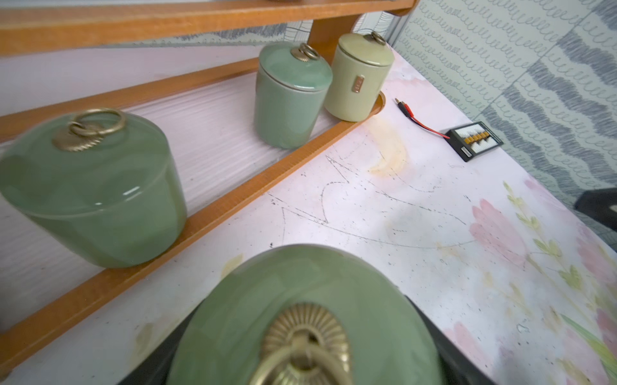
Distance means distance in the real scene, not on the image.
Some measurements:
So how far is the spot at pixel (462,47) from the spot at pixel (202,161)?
27.3 in

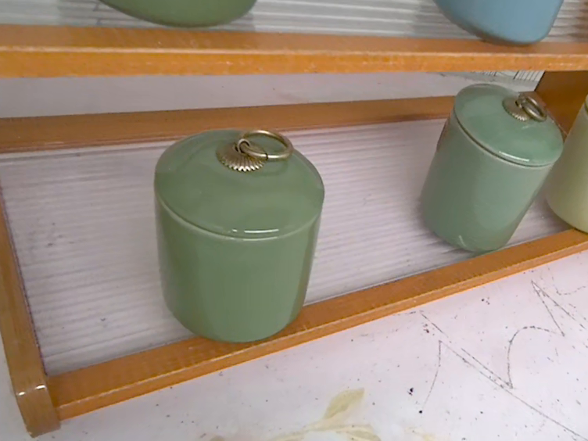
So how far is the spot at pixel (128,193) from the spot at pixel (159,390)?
5.4 in

